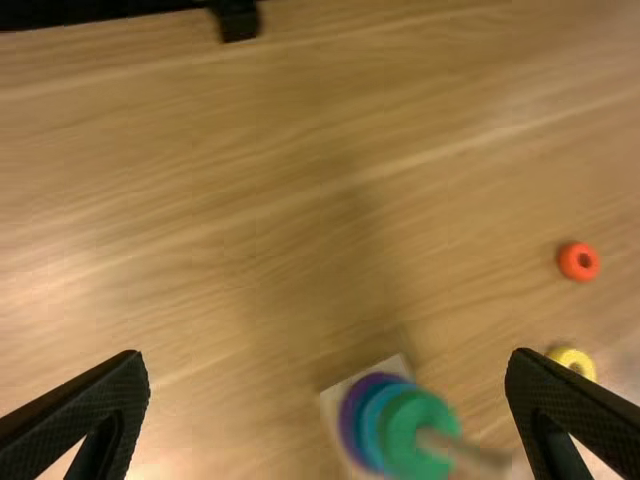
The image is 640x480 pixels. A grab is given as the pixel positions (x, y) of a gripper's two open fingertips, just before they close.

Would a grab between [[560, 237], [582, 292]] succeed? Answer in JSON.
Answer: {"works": true}

